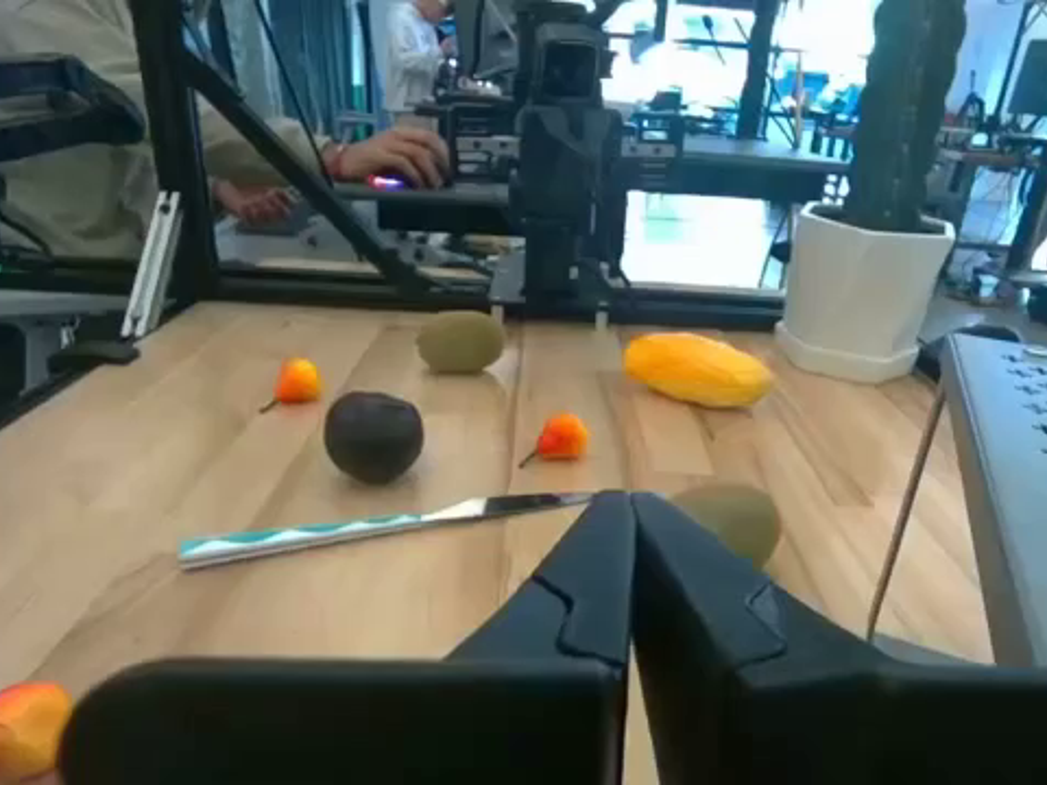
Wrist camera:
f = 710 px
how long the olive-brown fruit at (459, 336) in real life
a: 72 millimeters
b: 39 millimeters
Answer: a
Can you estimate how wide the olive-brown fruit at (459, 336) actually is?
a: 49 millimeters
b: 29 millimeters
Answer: a
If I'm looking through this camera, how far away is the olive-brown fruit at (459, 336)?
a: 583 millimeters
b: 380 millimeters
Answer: a
